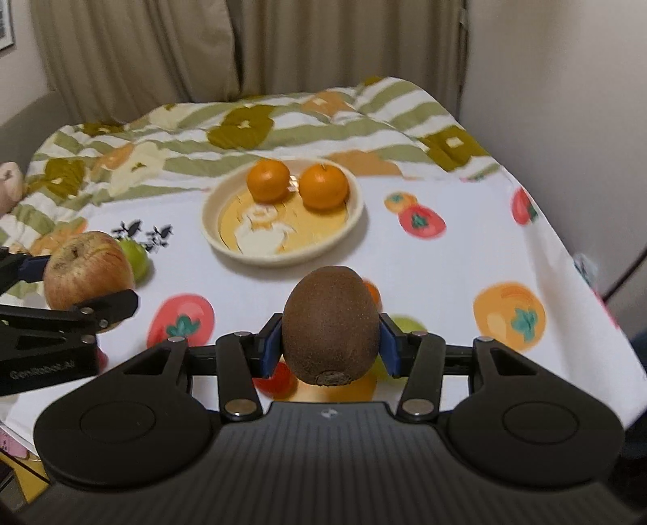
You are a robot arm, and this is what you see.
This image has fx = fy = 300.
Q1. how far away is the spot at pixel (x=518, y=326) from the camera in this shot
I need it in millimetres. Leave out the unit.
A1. 253

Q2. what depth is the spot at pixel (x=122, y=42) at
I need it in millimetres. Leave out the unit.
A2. 915

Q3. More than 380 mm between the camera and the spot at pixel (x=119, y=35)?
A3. yes

